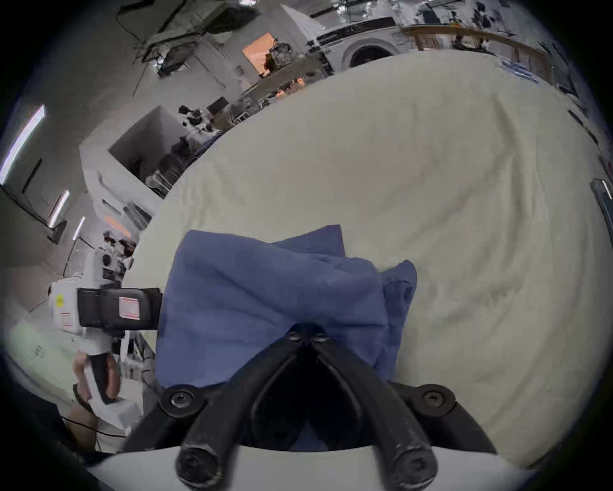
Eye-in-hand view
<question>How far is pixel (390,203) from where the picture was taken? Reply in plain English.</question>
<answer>136 mm.</answer>
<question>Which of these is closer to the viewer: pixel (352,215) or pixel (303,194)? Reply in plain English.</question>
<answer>Pretty sure it's pixel (352,215).</answer>
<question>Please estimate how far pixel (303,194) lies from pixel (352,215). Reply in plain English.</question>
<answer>roughly 70 mm</answer>
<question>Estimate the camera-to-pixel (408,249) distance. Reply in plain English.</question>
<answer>Roughly 110 mm.</answer>
